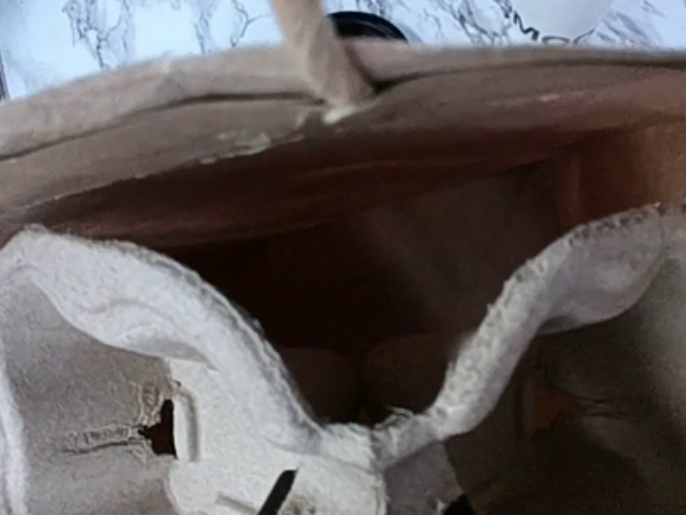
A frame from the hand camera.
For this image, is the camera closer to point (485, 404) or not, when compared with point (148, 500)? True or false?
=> true
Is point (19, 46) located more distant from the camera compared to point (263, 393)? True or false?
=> true
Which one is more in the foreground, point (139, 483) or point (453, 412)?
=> point (453, 412)
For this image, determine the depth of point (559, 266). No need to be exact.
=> 0.07 m
